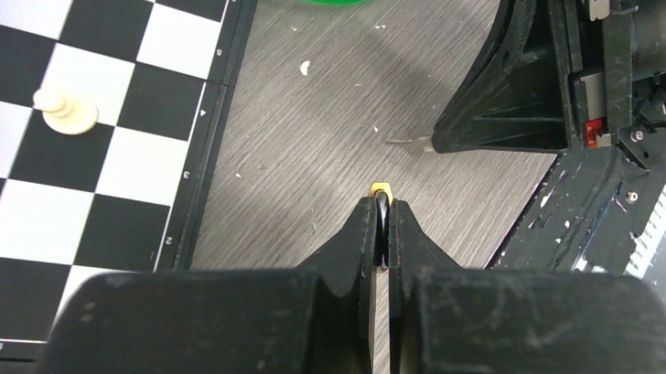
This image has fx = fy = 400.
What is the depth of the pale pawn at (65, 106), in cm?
19.0
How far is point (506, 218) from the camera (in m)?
0.303
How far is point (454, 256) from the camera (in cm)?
28.3
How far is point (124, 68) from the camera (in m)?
0.209
